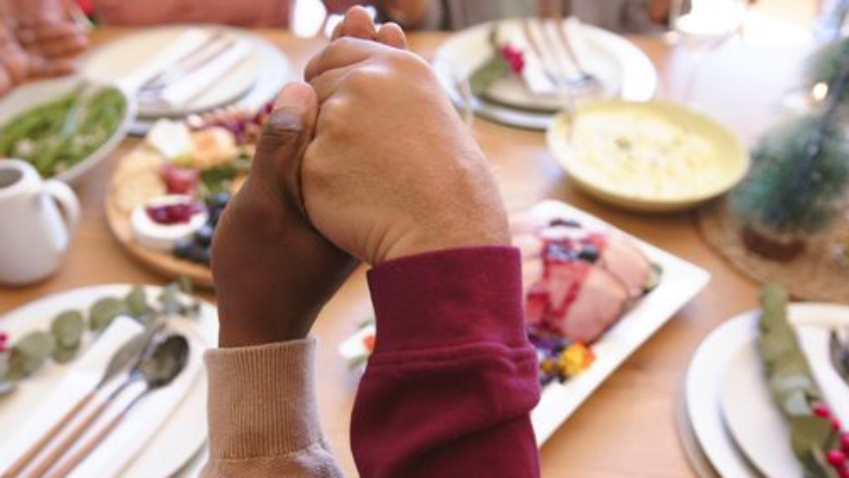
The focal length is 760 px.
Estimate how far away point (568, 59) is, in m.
1.34
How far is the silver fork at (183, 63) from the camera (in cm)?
134.5
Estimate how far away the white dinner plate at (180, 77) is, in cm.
137.7
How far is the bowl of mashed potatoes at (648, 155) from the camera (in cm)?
112.3
